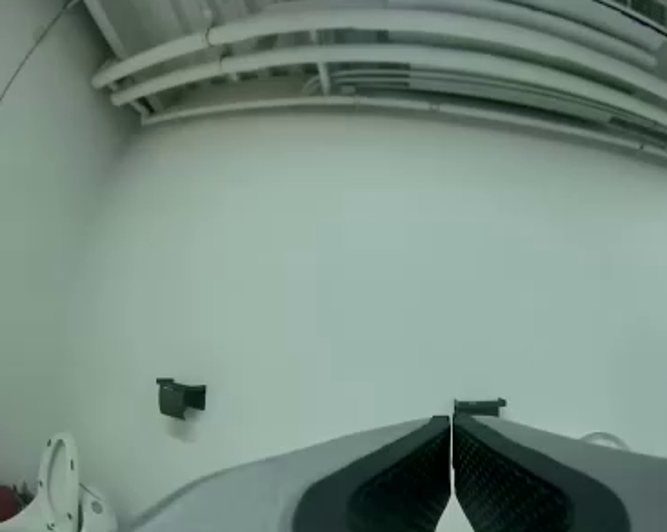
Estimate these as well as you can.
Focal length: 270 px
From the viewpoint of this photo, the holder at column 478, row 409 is 794 millimetres away.
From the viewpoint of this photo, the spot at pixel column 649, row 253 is 773 millimetres away.
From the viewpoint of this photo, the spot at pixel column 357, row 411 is 934 millimetres away.
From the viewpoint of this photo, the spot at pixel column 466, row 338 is 909 millimetres away.
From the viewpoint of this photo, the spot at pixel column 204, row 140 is 1535 millimetres away.
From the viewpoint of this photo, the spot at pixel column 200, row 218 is 1350 millimetres away.
